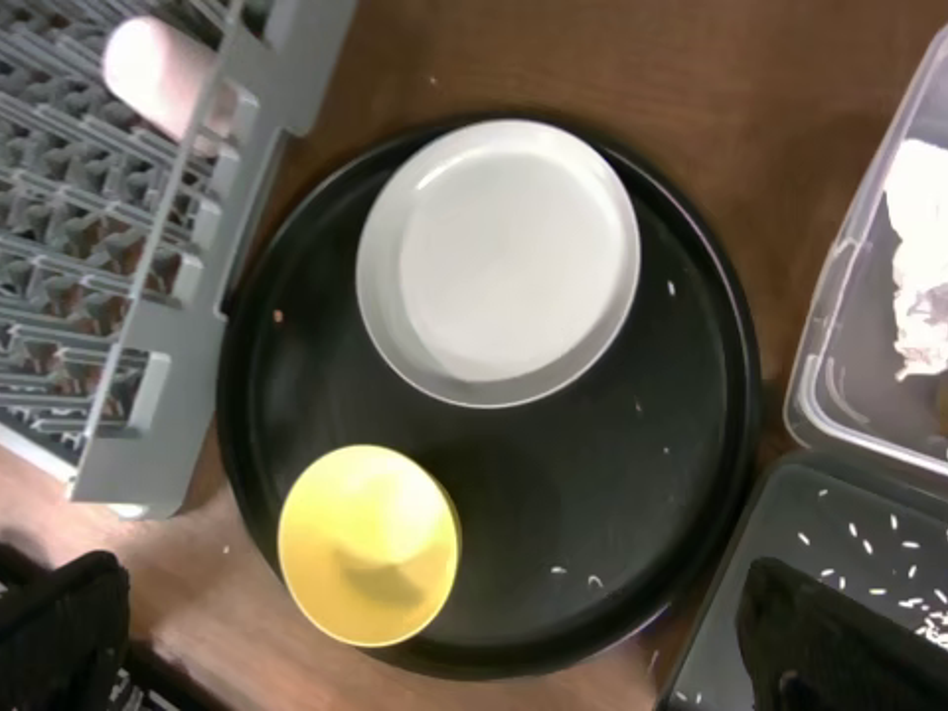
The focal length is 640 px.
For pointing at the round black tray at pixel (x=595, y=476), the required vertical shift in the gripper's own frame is down.
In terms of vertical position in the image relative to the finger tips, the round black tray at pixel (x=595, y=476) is further up.
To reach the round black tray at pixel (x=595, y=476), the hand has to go right.
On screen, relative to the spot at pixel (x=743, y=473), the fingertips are lower.
